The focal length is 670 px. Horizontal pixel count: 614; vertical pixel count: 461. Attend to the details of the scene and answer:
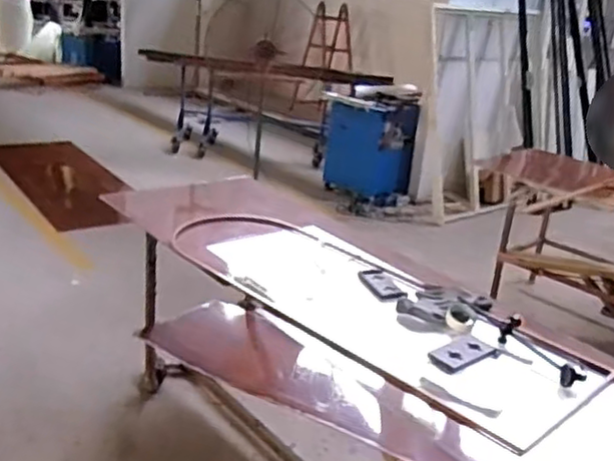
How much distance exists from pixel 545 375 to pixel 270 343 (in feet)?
4.887

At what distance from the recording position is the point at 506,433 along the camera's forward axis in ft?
4.767

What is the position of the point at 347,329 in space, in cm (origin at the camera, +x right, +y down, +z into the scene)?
(11.0, 27.1, 183.6)

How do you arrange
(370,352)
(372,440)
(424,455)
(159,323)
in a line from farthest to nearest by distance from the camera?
(159,323) > (424,455) > (372,440) > (370,352)

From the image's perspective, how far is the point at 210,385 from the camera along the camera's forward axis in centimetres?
248.0

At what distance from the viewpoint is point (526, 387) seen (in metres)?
1.651

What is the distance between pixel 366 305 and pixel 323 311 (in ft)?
0.456

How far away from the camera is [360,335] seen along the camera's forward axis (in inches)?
71.24

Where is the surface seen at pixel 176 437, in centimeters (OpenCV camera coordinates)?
(-49.3, 78.6, 256.0)

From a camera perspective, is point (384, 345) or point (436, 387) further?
point (384, 345)

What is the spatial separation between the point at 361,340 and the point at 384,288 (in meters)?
0.331

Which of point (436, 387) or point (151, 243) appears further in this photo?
point (151, 243)

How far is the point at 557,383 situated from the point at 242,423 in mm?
1107

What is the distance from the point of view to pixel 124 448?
97.86 inches

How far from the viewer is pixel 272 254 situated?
2285mm

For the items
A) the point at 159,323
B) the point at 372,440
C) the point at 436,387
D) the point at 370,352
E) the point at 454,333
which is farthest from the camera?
the point at 159,323

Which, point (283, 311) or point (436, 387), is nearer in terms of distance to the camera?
point (436, 387)

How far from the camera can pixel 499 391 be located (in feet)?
5.336

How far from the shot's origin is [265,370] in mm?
2909

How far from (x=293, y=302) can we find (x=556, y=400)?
30.05 inches

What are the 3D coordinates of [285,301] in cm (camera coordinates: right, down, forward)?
(-6.2, 21.2, 200.9)

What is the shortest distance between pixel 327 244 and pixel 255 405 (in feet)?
2.557

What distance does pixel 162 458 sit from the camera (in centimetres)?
246.6
